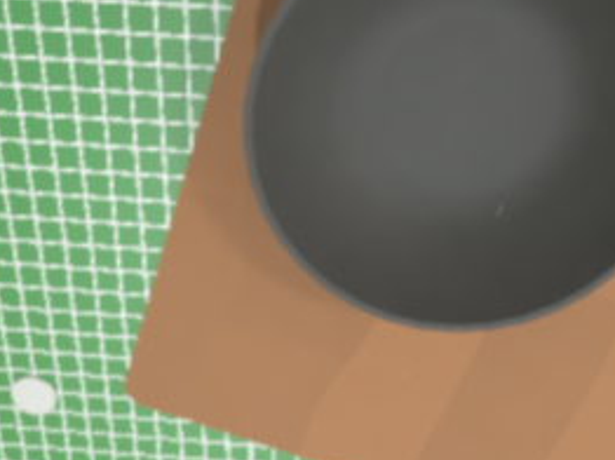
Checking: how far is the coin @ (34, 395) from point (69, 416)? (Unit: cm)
1.8 cm
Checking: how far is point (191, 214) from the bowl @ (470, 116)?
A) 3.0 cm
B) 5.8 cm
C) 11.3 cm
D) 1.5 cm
C
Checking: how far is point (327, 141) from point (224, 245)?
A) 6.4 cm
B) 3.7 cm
A
